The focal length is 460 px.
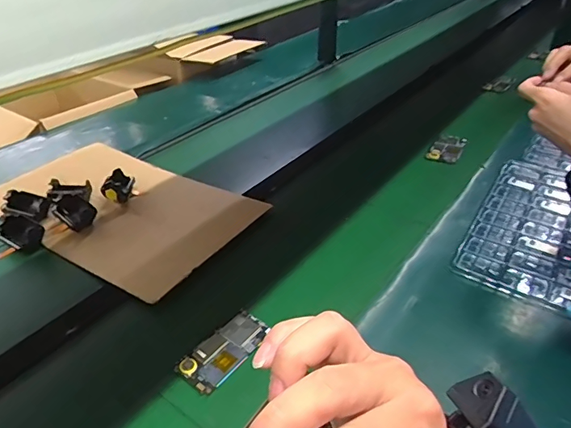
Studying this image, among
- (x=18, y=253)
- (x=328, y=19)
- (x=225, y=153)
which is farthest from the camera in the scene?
(x=328, y=19)

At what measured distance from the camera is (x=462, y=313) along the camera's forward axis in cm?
62.6

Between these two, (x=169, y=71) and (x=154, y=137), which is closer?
(x=154, y=137)

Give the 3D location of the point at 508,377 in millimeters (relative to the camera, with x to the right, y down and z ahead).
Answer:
(266, 196, 552)

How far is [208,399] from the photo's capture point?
52.2 cm

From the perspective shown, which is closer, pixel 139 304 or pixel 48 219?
pixel 139 304

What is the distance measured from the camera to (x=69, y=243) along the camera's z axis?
77.1cm

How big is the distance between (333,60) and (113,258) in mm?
1128

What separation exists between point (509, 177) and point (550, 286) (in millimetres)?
296

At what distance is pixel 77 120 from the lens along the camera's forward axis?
1.245 meters

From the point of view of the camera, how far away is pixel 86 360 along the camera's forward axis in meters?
0.613

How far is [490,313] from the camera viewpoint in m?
0.626

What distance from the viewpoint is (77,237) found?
78.5 centimetres

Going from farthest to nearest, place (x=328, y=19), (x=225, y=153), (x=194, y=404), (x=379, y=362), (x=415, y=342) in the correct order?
(x=328, y=19)
(x=225, y=153)
(x=415, y=342)
(x=194, y=404)
(x=379, y=362)

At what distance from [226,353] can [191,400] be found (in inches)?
2.82

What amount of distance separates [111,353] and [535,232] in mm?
679

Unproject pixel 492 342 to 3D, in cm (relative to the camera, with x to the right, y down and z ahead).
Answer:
(26.5, 16.5, 59.1)

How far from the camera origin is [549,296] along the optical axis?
0.641 m

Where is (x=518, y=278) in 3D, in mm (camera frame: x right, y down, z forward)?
(339, 93, 672)

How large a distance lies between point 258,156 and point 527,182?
1.803 feet

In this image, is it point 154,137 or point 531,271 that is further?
point 154,137

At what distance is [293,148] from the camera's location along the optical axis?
108.1 centimetres

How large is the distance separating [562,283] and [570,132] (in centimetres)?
21.7
